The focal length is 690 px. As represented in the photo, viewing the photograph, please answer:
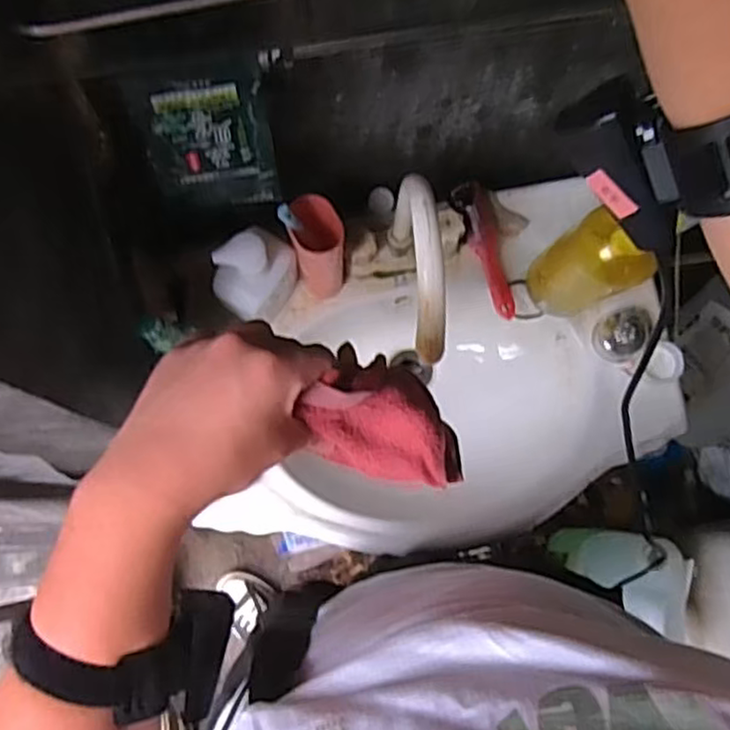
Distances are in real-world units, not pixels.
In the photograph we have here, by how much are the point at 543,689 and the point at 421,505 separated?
500mm

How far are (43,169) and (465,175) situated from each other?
46.4 cm

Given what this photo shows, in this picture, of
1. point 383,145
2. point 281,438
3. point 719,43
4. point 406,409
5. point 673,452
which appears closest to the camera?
point 719,43

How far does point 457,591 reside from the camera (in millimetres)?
449

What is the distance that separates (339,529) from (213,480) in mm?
430

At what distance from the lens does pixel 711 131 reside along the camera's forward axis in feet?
0.784

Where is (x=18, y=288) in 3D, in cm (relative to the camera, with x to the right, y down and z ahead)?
(-23.6, -5.2, 47.2)

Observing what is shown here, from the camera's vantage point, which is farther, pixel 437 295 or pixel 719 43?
pixel 437 295

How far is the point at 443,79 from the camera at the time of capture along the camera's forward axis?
0.646 metres

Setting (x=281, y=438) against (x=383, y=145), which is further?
(x=383, y=145)

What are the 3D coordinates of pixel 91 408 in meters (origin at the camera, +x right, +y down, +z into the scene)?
(-0.218, 0.035, 0.552)

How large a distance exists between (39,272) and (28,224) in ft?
0.113

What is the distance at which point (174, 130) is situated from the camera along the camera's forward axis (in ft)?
1.568

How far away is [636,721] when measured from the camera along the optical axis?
0.257 meters

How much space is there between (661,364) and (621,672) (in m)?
0.554

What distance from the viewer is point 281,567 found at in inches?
56.10

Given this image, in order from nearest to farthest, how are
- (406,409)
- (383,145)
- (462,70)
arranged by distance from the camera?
(406,409) < (462,70) < (383,145)

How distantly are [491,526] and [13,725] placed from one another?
557mm

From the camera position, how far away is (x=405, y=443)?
0.454 m

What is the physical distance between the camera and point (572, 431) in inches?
33.00

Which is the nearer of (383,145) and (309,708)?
(309,708)

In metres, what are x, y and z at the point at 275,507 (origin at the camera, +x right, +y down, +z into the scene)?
(-0.100, 0.160, 0.777)

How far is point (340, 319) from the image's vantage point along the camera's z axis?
857 millimetres
